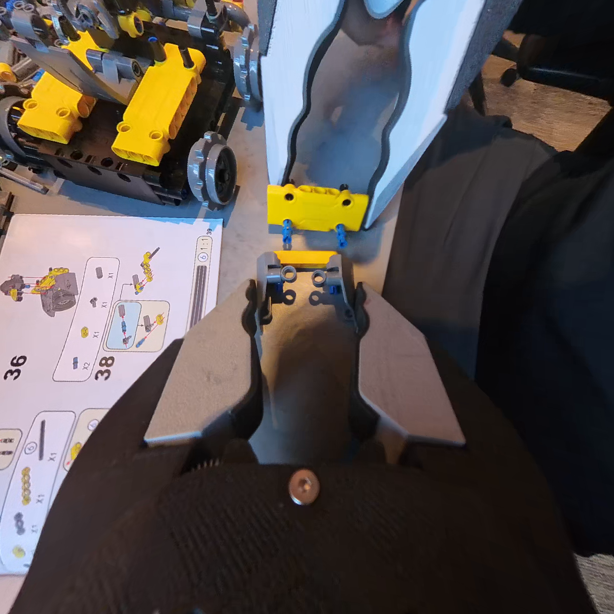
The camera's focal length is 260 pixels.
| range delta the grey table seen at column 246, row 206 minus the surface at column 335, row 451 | 0.03 meters |
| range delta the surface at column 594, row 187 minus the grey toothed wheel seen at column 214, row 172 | 0.06 meters |
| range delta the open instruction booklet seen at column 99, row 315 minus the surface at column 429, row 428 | 0.08 meters |
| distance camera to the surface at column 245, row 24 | 0.17 meters |
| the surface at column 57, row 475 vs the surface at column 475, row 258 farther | the surface at column 475, row 258 |
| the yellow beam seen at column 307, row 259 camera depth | 0.15 meters |
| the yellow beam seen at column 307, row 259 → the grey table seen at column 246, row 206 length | 0.06 meters |
